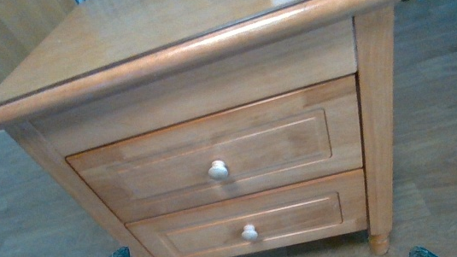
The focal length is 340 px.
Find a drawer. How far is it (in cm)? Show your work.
Pixel: (299, 136)
Endpoints: (96, 192), (358, 121)
Span in the image = √((358 - 96)² + (192 - 121)²) = 271 px
Physical span ≈ 36.7 cm
Distance from the camera = focal length × physical span / span in the image = 340 × 36.7 / 271 = 46.0 cm
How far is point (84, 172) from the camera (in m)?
0.46
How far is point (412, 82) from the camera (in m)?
0.96
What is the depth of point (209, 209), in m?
0.52
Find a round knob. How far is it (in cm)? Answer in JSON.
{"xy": [217, 172], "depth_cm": 43.8}
